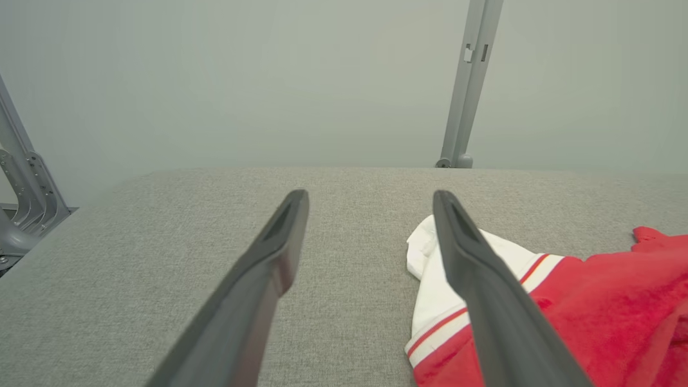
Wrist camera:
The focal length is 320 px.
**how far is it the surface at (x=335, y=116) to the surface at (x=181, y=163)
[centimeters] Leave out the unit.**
38.2

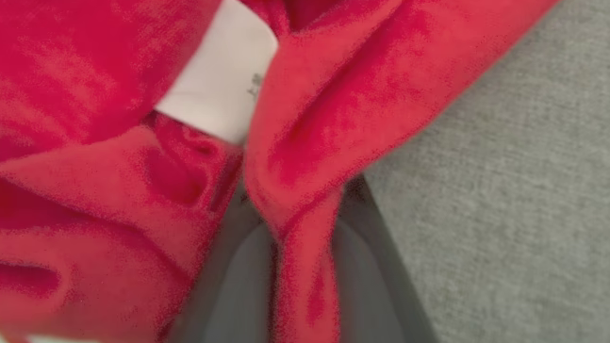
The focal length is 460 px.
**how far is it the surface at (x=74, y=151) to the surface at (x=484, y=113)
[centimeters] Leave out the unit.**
9.4

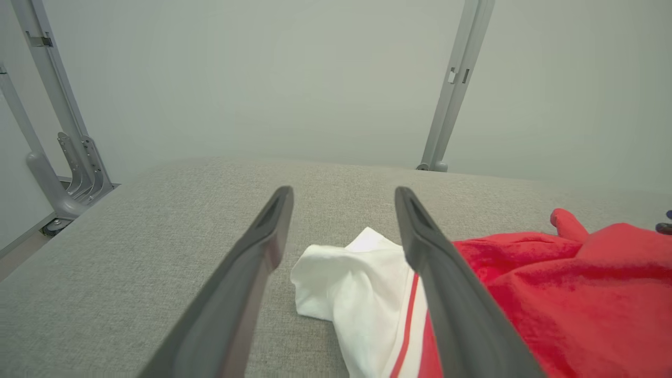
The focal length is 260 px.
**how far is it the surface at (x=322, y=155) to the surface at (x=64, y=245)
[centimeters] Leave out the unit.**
55.4

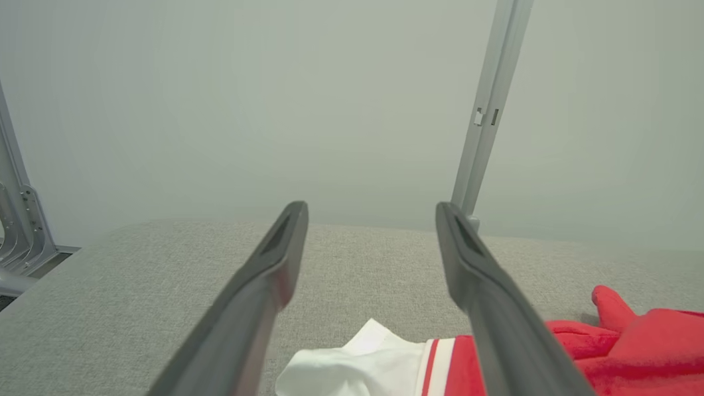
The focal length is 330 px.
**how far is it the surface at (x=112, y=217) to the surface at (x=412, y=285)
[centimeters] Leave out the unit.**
75.1

